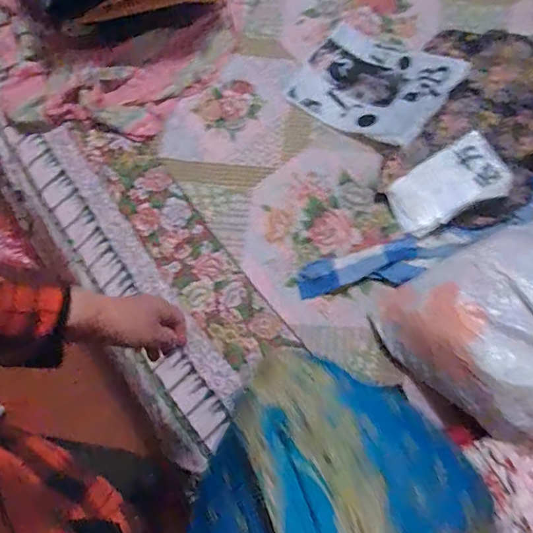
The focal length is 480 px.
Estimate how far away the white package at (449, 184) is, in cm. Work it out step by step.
Edges: (397, 223), (501, 158)
Physical size ≈ 23.8 cm
Size in pixels = √((501 - 397)² + (223 - 158)²) = 123 px
Depth = focal length × physical size / size in pixels = 480 × 23.8 / 123 = 92.9 cm
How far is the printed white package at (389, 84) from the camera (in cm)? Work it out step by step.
Edges: (286, 97), (469, 64)
Physical size ≈ 38.9 cm
Size in pixels = √((469 - 286)² + (97 - 64)²) = 186 px
Depth = focal length × physical size / size in pixels = 480 × 38.9 / 186 = 100.4 cm
